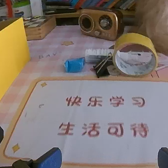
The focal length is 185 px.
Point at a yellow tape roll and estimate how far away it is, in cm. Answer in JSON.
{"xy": [135, 55], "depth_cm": 44.9}
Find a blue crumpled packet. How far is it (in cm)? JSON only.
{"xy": [75, 64], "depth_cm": 37.2}
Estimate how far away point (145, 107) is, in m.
0.305
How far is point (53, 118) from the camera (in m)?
0.286
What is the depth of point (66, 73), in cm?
38.2
